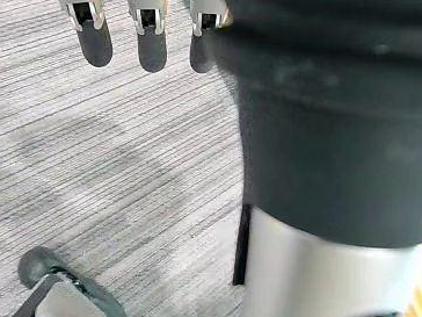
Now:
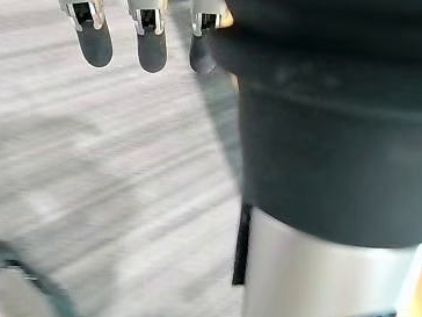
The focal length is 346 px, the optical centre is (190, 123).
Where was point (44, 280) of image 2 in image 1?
[89, 284]
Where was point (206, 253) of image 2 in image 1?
hidden
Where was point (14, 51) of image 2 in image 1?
[32, 57]
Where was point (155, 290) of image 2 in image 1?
[201, 285]
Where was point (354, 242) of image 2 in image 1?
on the gripper
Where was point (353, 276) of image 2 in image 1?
on the gripper
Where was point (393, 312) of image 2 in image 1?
on the gripper
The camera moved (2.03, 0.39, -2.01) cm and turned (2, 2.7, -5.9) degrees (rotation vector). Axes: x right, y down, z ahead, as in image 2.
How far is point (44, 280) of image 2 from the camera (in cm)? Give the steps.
Match in image 1: (89, 284)
Lens distortion: small
Corrected for the turn = (89, 284) rotated by (-2, -2.7, 5.9) degrees = (52, 289)
Shift in y = 289 - 280 = 9 px, too small to triangulate
Estimated depth: about 49.0 cm
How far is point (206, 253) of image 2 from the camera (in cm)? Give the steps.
Match in image 1: hidden, so can't triangulate
Estimated depth: about 61.1 cm
